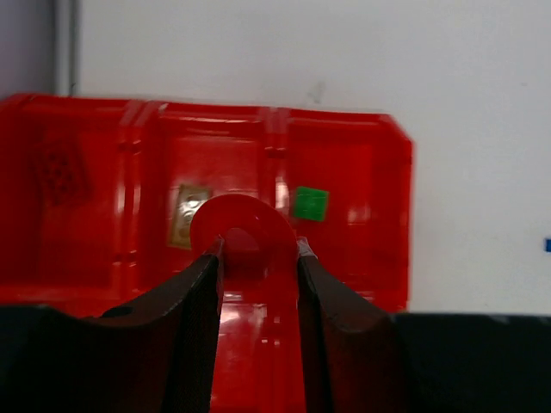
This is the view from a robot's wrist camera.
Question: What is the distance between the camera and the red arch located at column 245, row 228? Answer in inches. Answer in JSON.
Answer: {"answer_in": 5.8}

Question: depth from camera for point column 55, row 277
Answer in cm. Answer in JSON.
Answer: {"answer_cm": 33.5}

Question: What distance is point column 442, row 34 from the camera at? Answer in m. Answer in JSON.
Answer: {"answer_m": 0.378}

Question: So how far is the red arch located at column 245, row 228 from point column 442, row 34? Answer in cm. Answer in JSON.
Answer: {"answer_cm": 37.0}

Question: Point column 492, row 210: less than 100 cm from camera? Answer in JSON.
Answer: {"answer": true}

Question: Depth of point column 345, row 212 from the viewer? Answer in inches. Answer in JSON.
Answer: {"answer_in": 14.4}

